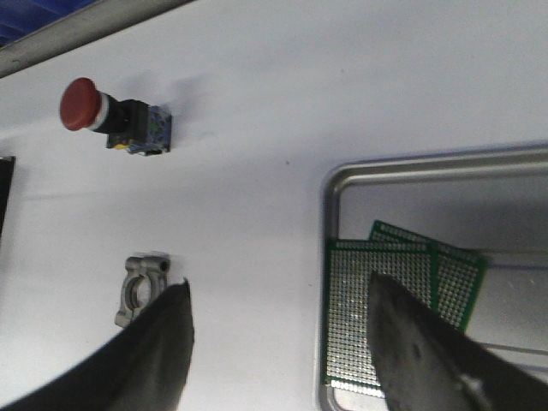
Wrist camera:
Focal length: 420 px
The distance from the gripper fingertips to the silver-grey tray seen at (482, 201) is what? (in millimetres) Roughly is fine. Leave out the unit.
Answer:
142
